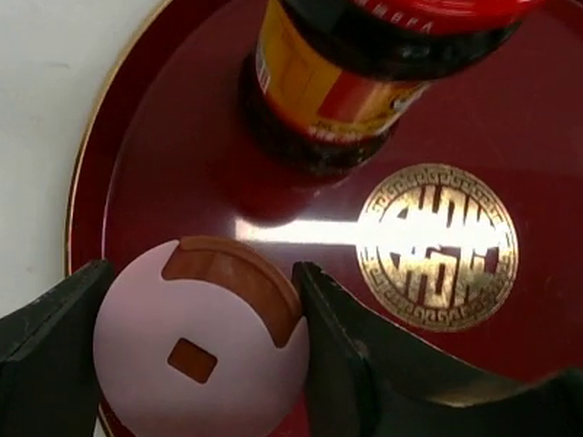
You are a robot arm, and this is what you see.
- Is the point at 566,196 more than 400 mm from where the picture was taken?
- no
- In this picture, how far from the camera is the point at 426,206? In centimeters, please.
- 25.0 cm
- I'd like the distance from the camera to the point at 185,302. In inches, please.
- 4.6 in
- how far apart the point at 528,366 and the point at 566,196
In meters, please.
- 0.076 m
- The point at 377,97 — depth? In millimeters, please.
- 160 mm
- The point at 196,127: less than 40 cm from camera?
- yes
